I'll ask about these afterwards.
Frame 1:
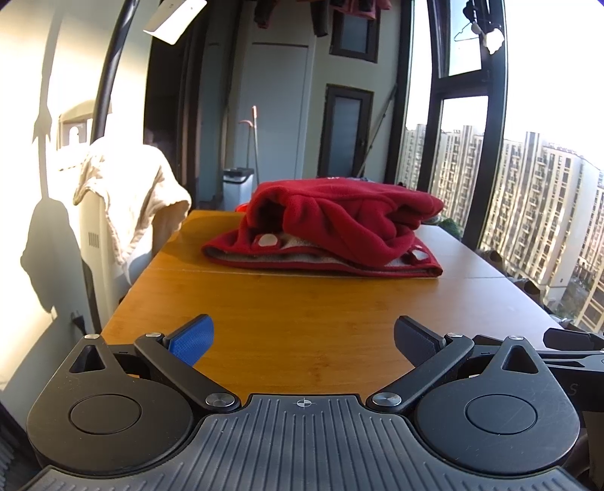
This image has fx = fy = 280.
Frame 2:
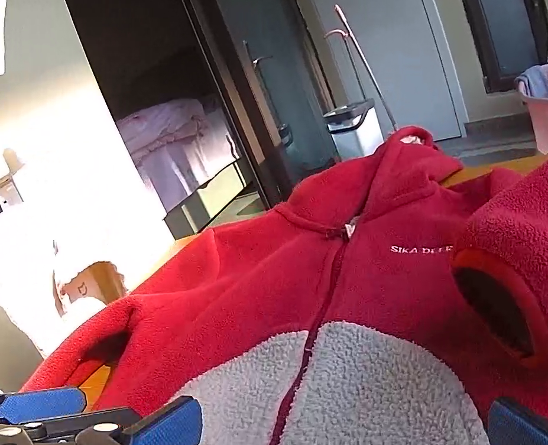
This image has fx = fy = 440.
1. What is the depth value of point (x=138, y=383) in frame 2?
About 303 millimeters.
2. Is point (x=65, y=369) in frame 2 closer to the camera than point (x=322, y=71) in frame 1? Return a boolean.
True
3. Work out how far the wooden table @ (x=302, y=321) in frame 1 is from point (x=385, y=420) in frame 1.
About 241 millimeters.
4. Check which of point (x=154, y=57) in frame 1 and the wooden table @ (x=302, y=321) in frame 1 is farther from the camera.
Point (x=154, y=57) in frame 1.
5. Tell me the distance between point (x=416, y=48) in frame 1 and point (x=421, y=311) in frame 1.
About 2751 millimeters.
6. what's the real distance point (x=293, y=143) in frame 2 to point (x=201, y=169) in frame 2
About 505 millimeters.
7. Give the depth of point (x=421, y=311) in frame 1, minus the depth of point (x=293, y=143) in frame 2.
-1960 millimeters.
